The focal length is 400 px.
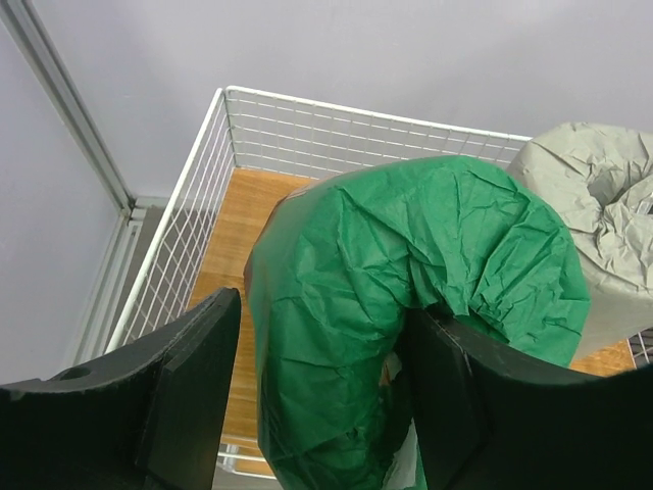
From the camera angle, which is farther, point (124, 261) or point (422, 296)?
point (124, 261)

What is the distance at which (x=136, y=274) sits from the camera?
2.428 ft

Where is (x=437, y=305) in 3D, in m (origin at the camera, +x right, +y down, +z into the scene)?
(0.032, 0.017, 0.115)

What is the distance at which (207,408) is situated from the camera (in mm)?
107

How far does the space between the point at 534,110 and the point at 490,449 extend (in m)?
0.670

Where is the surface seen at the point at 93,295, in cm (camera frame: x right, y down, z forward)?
(-42.1, 8.7, 71.4)

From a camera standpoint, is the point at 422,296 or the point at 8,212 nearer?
the point at 422,296

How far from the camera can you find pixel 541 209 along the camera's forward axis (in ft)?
0.411

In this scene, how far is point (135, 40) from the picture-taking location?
533 mm

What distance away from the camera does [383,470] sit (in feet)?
0.389

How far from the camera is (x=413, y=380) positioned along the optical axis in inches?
4.86

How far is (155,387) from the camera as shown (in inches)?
2.95

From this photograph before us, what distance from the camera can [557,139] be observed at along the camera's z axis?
0.194 metres

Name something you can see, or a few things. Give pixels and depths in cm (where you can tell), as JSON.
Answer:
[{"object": "green paper towel roll", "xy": [407, 255], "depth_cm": 11.2}, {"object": "grey roll", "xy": [603, 194], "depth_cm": 18.3}, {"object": "white wire shelf", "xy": [231, 219]}]

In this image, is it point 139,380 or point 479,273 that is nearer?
point 139,380

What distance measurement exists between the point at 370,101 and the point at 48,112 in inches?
18.61

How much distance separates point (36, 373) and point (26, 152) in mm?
313

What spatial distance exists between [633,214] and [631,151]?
0.045 metres
